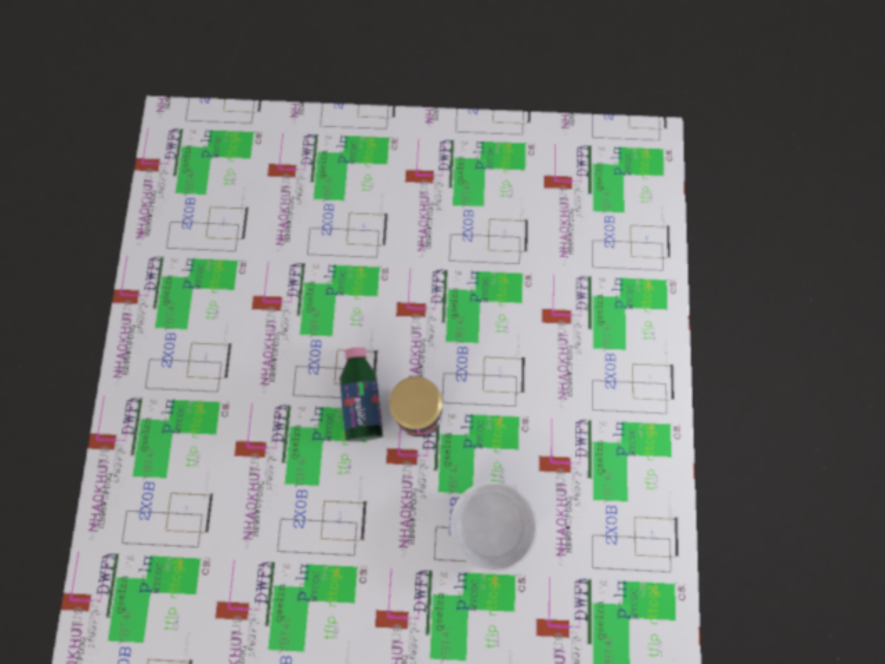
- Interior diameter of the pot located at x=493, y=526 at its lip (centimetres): 11
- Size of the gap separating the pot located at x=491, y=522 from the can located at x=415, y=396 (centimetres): 9
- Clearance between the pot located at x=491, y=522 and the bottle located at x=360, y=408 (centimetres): 13
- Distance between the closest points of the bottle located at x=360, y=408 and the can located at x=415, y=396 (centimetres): 2
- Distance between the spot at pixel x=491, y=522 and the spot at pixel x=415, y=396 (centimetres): 22
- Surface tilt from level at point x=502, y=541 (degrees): 0
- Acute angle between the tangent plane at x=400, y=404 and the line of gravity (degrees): 89
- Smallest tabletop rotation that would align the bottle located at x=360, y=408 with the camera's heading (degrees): 6
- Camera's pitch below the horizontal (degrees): 76
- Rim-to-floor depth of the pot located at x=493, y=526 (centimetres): 4
